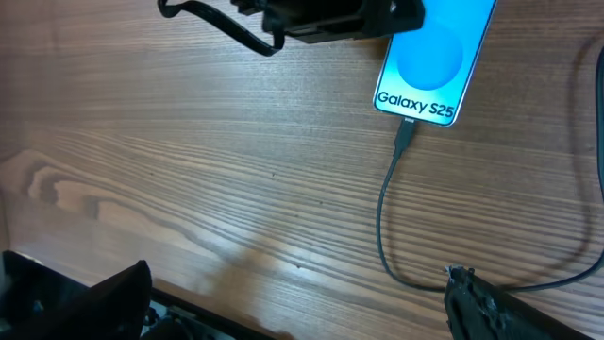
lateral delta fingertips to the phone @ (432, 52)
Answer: My estimate is 4.4 inches to the right.
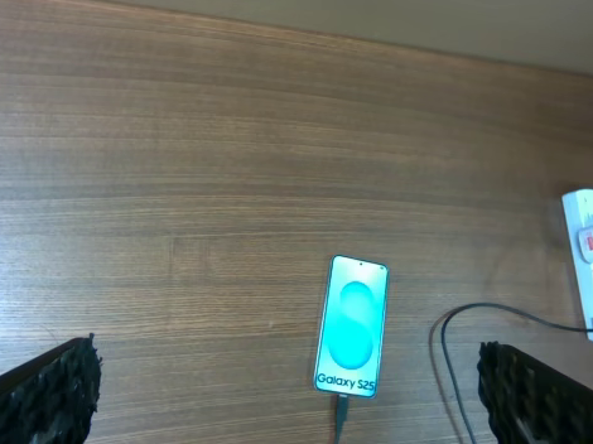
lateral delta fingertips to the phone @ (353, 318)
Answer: My estimate is 2.5 inches to the right.
